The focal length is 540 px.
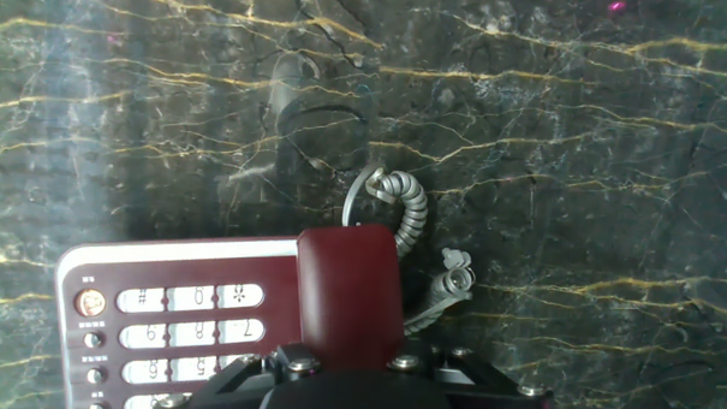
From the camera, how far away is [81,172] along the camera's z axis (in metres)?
0.285

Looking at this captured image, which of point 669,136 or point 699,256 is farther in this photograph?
point 699,256

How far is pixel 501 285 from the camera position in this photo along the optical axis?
0.330 meters

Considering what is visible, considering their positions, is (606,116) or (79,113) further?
(606,116)

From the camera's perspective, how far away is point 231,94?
284mm

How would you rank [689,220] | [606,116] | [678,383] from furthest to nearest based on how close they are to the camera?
[678,383] > [689,220] > [606,116]

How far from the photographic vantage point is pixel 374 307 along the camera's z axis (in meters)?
0.221

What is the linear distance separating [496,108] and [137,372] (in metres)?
0.231

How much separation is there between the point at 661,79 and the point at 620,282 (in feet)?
0.403

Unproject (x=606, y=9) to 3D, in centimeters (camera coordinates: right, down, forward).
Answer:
(13.2, -10.6, 29.6)

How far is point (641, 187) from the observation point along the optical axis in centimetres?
32.5

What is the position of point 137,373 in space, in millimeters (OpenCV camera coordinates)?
(-110, 82, 266)

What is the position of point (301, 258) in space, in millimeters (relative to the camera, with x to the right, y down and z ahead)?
(-29, 25, 251)

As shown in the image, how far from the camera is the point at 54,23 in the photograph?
0.873 ft

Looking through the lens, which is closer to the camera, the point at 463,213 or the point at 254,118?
the point at 254,118

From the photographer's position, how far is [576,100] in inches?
12.07

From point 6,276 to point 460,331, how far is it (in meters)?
0.258

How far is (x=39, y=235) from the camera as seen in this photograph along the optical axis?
0.951ft

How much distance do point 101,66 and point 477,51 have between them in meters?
0.195

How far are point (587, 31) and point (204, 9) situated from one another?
0.203 metres

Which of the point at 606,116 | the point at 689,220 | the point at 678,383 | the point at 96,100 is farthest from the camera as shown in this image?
the point at 678,383

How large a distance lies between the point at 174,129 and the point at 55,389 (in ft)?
0.544

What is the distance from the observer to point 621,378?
0.357 metres
